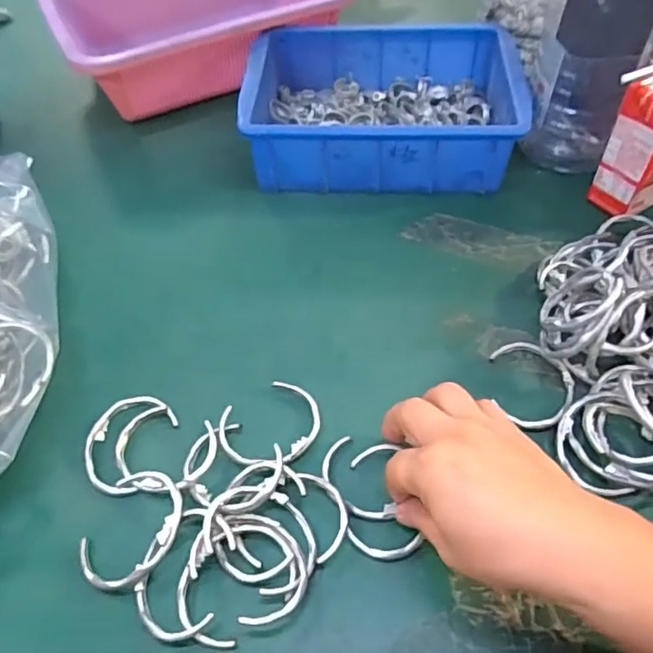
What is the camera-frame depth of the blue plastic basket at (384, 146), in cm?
53.6
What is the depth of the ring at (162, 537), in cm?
33.2
